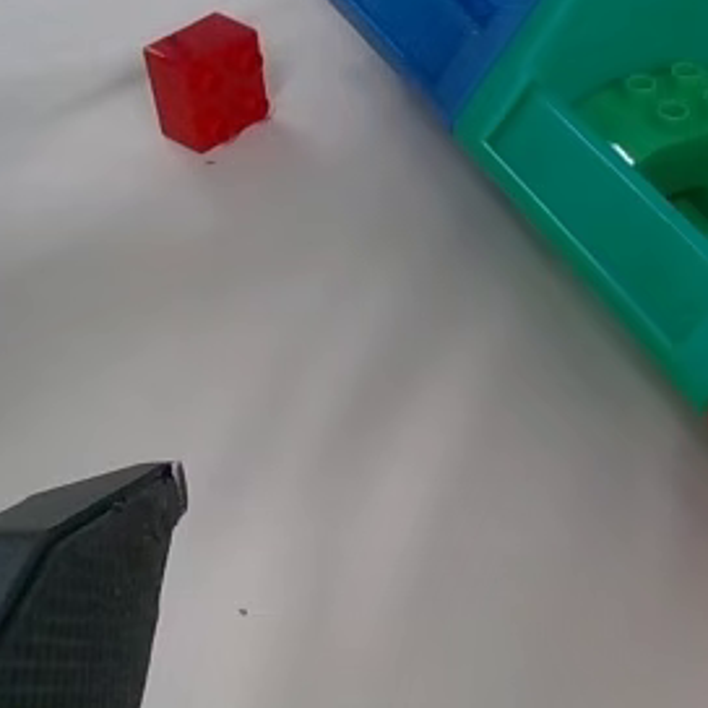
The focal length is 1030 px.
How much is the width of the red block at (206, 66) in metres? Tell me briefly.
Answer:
Maybe 0.035m.
